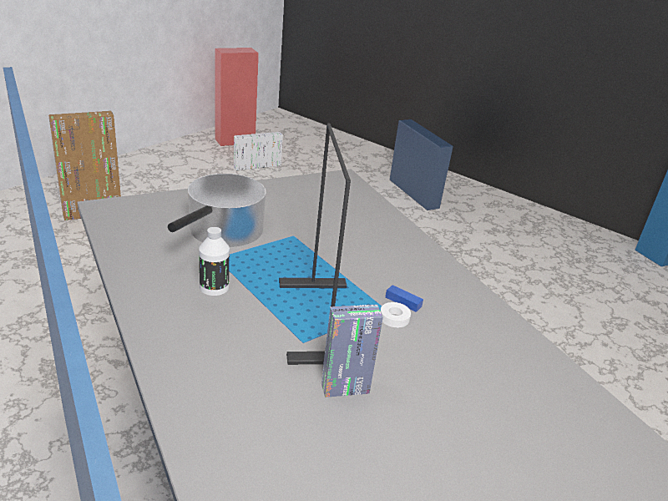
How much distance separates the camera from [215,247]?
1.364 metres

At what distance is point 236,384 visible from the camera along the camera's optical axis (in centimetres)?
118.6

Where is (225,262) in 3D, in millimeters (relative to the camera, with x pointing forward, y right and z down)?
(1389, -241, 27)

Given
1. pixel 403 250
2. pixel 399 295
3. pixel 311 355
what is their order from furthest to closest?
pixel 403 250, pixel 399 295, pixel 311 355

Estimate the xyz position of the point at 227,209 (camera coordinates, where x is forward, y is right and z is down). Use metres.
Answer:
(1.537, -0.262, -0.102)

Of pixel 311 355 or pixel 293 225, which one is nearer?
pixel 311 355

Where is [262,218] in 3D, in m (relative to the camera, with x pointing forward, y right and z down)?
(1.640, -0.188, -0.085)

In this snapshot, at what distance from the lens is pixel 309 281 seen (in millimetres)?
1478

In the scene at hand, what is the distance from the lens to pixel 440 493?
1.020 m

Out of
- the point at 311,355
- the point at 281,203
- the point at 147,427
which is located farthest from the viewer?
the point at 147,427

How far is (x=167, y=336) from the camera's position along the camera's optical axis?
128.4 cm

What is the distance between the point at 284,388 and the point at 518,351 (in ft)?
1.722

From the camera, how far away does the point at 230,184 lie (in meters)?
1.717

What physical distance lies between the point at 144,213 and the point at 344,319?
846 millimetres

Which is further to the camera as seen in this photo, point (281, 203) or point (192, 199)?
point (281, 203)

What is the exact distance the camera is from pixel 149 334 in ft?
4.208

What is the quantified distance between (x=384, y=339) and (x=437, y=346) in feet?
0.374

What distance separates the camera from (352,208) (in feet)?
6.074

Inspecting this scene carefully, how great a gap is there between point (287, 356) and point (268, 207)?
2.148ft

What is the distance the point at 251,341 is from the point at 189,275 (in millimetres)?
280

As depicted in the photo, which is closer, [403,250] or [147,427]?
[403,250]

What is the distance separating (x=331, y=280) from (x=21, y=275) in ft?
5.804

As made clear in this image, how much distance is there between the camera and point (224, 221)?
155.6 cm
